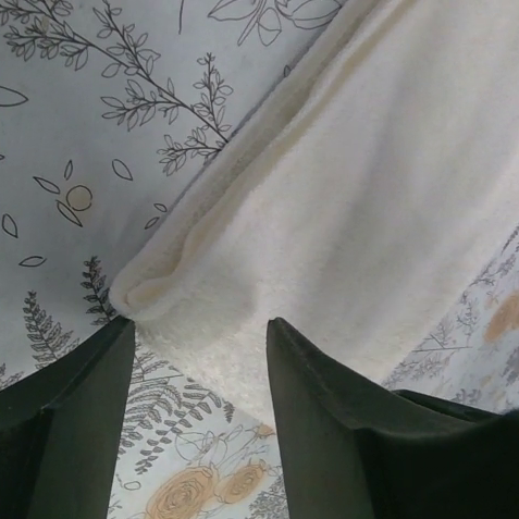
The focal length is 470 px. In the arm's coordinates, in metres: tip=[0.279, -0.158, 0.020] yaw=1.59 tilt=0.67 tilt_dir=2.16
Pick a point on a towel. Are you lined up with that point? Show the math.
Towel: at (342, 222)
Where the gripper would land if lowered straight down: (184, 312)
Offset right in the image: about 0.069 m
Offset up in the image: about 0.017 m
Image right, in the arm's axes = (cos(yaw), sin(yaw)) = (cos(1.59), sin(1.59)) = (-0.019, 1.000)
Image up, in the arm's axes = (-sin(yaw), cos(yaw)) = (-1.000, -0.019)
Move = offset right * image right + offset up * image up = 0.069 * (-0.019, 1.000) + 0.017 * (-1.000, -0.019) = (-0.018, 0.069) m
Goal = tip + move = (0.279, -0.158) + (-0.018, 0.069) = (0.261, -0.089) m
Length of the move = sqrt((-0.018)^2 + 0.069^2) = 0.071 m
Lined up (within 0.02 m)? 0.071 >= 0.02, so no
